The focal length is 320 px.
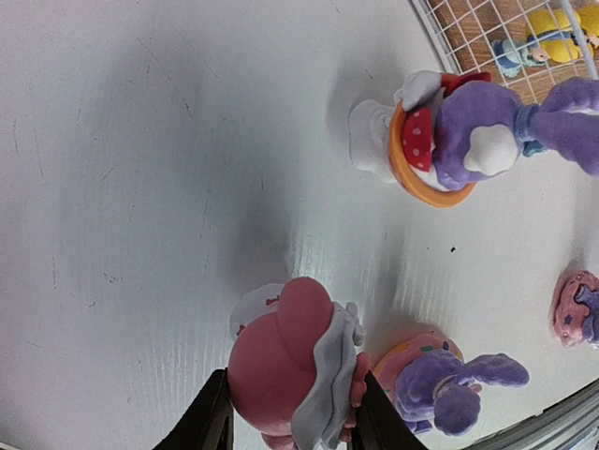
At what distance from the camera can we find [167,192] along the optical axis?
12.8cm

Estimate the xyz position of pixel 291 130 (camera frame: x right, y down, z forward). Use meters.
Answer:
(0.000, -0.039, 0.137)

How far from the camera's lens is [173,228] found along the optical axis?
0.129m

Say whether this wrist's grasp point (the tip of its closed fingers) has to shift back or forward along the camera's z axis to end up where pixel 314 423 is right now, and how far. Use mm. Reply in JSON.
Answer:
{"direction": "back", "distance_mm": 27}

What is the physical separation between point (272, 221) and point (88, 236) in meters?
0.084

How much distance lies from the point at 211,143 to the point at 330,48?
0.240 ft

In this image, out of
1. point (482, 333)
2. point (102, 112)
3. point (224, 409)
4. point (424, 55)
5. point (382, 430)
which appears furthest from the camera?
point (482, 333)

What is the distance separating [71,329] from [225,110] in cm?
12.6

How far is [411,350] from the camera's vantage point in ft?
0.455

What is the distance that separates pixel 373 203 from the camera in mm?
146

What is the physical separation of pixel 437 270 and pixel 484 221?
0.140 feet

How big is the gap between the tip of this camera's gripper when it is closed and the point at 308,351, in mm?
30

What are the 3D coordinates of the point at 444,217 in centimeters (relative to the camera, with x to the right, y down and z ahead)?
(8.1, -0.2, 15.5)

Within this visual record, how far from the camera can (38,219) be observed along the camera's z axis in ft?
0.380

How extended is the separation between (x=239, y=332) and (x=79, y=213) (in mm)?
87

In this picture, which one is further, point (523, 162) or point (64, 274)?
point (523, 162)

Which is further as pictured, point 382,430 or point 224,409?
point 224,409

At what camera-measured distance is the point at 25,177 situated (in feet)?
0.371

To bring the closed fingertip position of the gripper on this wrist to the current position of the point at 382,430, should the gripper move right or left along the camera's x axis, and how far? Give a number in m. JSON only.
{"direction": "right", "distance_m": 0.021}

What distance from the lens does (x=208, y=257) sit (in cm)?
13.3

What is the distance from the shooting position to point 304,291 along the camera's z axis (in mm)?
83

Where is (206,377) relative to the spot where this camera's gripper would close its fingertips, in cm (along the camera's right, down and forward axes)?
(-4.0, 2.2, 4.3)

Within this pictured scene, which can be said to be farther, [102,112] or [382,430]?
[102,112]

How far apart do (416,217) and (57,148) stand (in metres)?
0.176

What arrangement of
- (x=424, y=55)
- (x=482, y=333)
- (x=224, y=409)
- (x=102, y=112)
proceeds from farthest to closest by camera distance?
(x=482, y=333) → (x=424, y=55) → (x=102, y=112) → (x=224, y=409)

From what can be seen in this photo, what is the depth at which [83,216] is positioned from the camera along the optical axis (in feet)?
0.396

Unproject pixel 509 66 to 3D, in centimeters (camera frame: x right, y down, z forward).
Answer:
(12.4, -8.7, 13.7)
